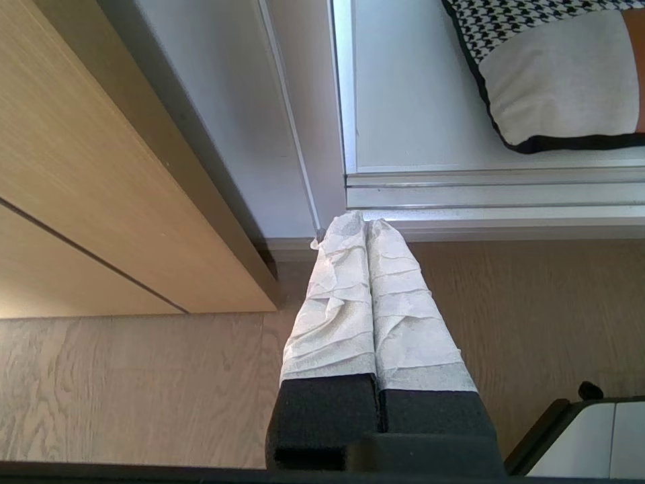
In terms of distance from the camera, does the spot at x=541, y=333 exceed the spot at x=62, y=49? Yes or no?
Yes.
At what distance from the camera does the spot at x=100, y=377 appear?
About 74.5 centimeters.
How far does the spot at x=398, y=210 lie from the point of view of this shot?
About 74.3 centimeters.
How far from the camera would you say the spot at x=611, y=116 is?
About 65.0 centimeters.
